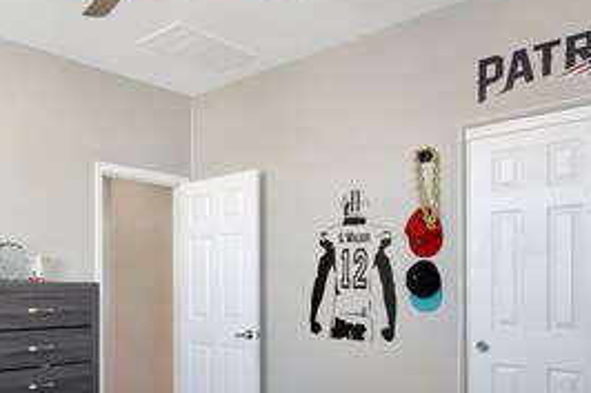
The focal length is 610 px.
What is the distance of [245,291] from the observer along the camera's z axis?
13.6 ft

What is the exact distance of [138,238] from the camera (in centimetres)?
572

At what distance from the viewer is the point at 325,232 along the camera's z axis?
401 centimetres

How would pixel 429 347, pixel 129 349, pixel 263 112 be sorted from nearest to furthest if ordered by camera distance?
pixel 429 347 → pixel 263 112 → pixel 129 349

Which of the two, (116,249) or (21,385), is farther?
(116,249)

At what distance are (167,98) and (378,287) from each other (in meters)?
2.15

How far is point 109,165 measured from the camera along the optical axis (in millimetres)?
4139

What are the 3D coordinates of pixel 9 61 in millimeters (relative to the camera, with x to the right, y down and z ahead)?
(-1745, -828, 3612)

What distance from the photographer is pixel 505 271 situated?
339cm

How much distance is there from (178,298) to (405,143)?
6.57 ft

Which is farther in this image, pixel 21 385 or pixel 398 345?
pixel 398 345

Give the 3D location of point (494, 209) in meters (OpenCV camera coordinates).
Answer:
(0.98, 0.10, 3.47)

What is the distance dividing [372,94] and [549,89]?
948mm

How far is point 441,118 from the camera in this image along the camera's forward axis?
145 inches

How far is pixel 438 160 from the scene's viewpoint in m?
3.64

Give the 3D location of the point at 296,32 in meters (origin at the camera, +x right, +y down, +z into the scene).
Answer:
(-0.04, -0.95, 3.87)

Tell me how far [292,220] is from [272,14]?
1.29m

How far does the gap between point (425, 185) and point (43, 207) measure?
2276 millimetres

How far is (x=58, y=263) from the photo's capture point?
12.2 feet

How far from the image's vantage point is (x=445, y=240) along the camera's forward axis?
11.7 ft

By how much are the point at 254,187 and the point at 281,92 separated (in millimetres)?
664

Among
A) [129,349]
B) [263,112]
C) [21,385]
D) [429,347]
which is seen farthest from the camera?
[129,349]

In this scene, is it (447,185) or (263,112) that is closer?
(447,185)
